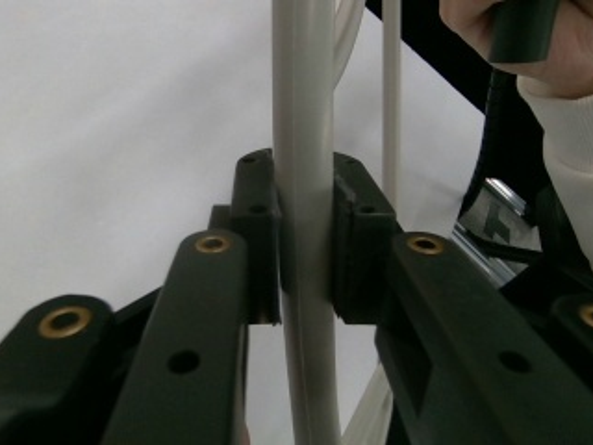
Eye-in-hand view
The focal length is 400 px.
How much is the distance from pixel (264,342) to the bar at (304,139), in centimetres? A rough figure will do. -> about 16 cm
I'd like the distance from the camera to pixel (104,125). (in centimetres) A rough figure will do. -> about 24 cm
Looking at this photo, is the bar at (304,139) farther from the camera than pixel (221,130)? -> no
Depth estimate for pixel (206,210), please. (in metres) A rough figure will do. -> about 0.25 m
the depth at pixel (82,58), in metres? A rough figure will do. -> about 0.25 m
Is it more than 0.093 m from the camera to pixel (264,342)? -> yes
